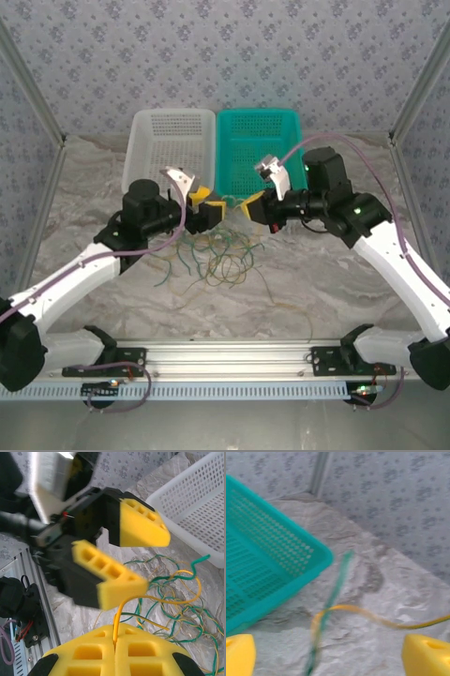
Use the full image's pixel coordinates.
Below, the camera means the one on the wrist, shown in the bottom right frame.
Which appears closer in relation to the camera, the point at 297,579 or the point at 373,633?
the point at 297,579

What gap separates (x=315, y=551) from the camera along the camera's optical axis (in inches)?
16.08

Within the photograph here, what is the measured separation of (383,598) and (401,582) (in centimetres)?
9.4

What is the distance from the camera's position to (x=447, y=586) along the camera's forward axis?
635 millimetres

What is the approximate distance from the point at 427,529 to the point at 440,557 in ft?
0.311

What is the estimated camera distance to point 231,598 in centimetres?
38.2

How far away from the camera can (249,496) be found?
0.463 metres

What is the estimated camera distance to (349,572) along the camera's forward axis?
0.545 meters

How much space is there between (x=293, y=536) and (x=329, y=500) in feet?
1.506

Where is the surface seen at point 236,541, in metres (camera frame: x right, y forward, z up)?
(-0.228, 0.489, 0.051)

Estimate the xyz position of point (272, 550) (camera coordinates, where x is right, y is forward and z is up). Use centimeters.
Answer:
(-14.0, 46.5, 2.8)

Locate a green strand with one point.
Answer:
(336, 590)

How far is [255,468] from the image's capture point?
59.0 centimetres

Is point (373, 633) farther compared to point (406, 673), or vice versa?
point (373, 633)

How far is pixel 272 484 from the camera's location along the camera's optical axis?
674mm

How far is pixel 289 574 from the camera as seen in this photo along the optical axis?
1.497ft

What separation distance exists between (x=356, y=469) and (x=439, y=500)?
278mm

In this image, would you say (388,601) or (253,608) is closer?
(253,608)
